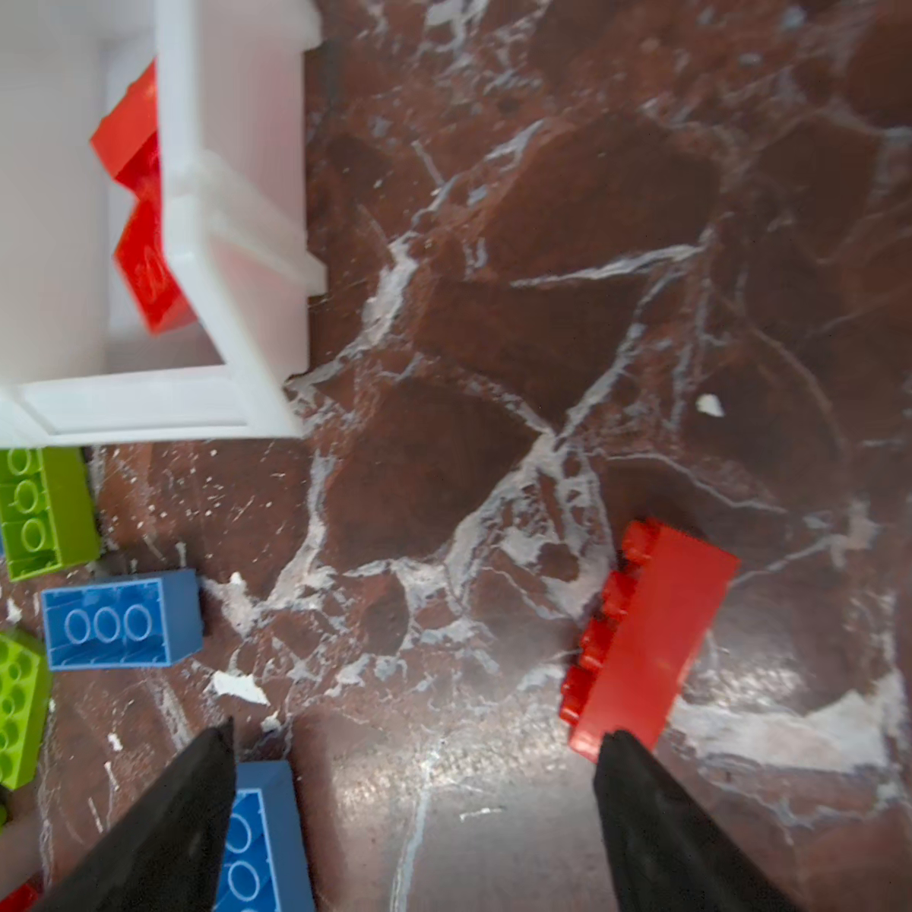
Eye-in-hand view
Is the light blue brick @ [125, 622] in the direction the gripper goes when it moves right in the camera image? Answer: no
If the light blue brick @ [125, 622] had been mistakenly moved to exactly where the red lego @ [642, 638] is, which way would it need to go back in the image, right or left? Answer: left
Is the horizontal gap from the red lego @ [642, 638] to the right edge bigger than half the image width? Answer: no
Suppose the red lego @ [642, 638] and the light blue brick @ [125, 622] were aligned directly in front of the lens, one behind the other. Which would hide the other, the red lego @ [642, 638] or the light blue brick @ [125, 622]? Answer: the red lego
